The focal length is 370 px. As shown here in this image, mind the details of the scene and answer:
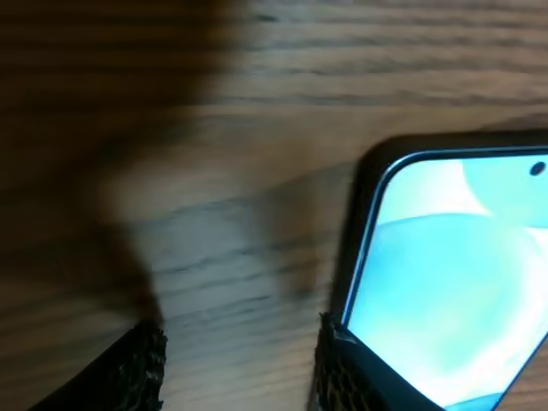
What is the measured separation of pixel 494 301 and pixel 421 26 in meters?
0.085

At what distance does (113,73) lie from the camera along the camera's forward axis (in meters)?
0.063

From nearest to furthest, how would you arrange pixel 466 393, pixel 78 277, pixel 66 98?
pixel 66 98 → pixel 78 277 → pixel 466 393

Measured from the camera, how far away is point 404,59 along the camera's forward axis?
0.075 meters

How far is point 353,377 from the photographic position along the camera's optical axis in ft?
0.234

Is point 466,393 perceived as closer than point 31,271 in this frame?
No

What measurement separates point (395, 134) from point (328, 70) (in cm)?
2.2

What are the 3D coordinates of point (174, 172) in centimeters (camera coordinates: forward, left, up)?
(7.6, 2.1, 0.7)

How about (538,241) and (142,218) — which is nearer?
(142,218)

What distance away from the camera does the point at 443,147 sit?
85mm

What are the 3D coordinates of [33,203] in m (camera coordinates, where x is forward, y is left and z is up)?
(0.072, 0.049, 0.000)

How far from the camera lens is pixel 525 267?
11.1 cm

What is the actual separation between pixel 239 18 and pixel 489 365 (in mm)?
139

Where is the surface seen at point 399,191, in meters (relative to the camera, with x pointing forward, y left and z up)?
(0.086, -0.028, 0.003)

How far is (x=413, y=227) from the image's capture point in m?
0.093

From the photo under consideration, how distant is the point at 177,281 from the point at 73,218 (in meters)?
0.029

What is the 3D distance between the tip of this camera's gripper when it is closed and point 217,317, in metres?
0.011

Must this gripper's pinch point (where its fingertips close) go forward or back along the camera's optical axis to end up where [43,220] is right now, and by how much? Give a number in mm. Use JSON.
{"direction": "back", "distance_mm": 20}

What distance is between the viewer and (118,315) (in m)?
0.093

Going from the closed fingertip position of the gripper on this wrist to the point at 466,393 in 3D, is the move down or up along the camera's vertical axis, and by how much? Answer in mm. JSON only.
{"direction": "down", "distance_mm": 36}

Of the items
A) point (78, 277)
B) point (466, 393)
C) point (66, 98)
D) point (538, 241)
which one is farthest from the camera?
point (466, 393)

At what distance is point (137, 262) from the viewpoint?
86 mm

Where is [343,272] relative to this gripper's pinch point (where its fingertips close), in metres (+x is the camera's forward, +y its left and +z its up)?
(0.009, -0.027, 0.016)

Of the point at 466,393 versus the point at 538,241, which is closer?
the point at 538,241

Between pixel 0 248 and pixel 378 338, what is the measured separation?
10.2 cm

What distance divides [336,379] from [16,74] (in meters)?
0.087

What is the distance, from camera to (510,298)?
4.61 inches
